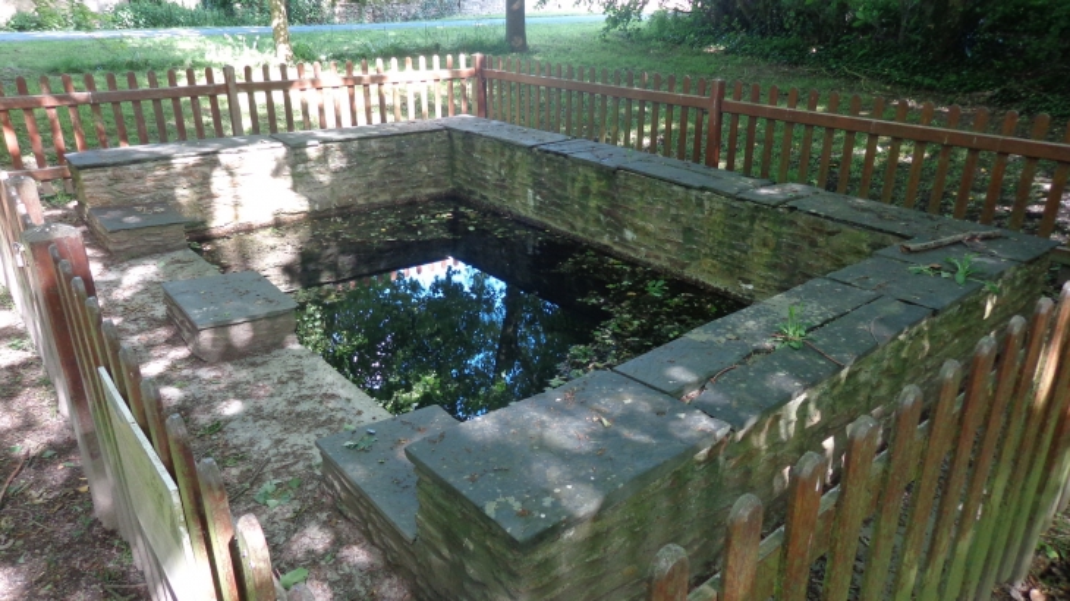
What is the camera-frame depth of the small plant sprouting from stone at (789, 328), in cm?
312.3
